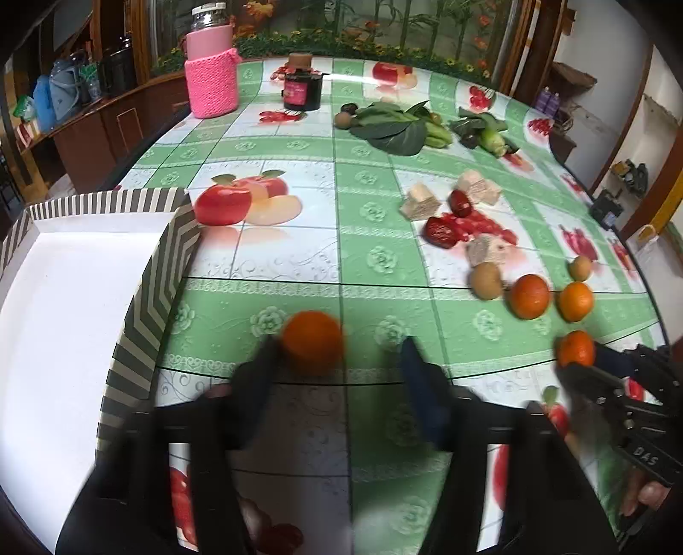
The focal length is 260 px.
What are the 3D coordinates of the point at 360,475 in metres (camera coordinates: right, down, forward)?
(0.010, 0.089, 0.095)

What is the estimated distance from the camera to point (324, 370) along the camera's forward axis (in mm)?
116

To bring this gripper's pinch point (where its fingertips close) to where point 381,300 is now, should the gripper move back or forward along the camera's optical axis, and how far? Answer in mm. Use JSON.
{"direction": "forward", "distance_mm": 24}

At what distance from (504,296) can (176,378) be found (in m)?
0.22

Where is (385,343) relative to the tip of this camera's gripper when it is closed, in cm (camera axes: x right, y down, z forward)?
(2.6, 0.0, 0.8)

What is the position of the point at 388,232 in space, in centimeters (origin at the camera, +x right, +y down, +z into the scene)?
(3.7, -3.4, 18.8)

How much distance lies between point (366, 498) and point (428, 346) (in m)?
0.09

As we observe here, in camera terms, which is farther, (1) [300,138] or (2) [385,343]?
(1) [300,138]

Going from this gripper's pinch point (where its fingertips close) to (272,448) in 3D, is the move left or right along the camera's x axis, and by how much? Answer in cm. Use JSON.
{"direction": "left", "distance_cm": 3.0}

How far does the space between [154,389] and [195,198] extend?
15.6 centimetres

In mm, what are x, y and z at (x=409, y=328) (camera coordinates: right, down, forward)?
(41, 28, 145)

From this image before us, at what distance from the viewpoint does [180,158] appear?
233 mm

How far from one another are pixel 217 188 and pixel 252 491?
22.0 centimetres

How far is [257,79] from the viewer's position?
1.264ft

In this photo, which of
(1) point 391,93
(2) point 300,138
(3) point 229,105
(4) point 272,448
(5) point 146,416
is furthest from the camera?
(1) point 391,93

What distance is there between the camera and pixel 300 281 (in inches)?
6.13

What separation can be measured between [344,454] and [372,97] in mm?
512

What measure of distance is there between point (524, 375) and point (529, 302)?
0.157ft

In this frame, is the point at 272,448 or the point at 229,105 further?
the point at 229,105

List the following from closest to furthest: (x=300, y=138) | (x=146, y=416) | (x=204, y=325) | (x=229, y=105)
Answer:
(x=146, y=416) < (x=204, y=325) < (x=300, y=138) < (x=229, y=105)

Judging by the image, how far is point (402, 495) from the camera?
0.293 ft

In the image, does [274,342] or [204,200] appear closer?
[274,342]

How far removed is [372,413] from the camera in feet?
0.38

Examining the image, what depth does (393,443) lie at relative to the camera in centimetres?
10.5

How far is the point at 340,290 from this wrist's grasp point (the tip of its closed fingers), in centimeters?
3.8

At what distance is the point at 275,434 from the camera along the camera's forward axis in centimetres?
10.3

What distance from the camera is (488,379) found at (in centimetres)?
12.8
